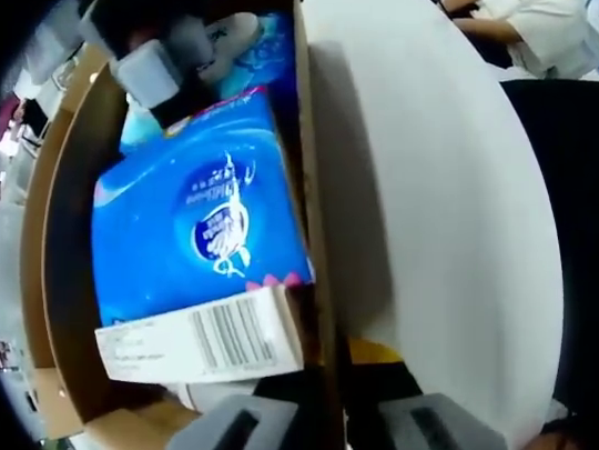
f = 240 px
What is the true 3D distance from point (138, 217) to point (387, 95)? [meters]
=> about 0.178 m
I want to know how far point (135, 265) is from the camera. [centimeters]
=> about 8.5 cm
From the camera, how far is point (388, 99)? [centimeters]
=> about 14.8 cm
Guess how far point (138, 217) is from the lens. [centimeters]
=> about 8.9 cm
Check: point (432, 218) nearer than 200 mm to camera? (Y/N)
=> Y
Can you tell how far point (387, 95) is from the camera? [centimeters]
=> about 14.9 cm
